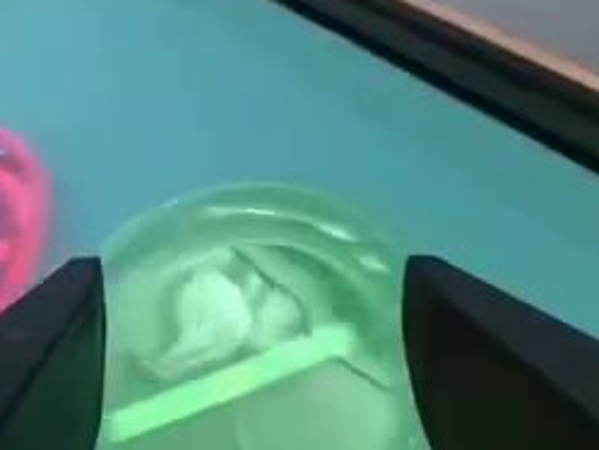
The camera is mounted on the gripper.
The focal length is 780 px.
* **depth to the spot at <80, 275>:** 9.5 cm
* **camera range to the spot at <179, 376>:** 30.4 cm
* **dist the spot at <460, 431> to the spot at <169, 212>:** 26.2 cm
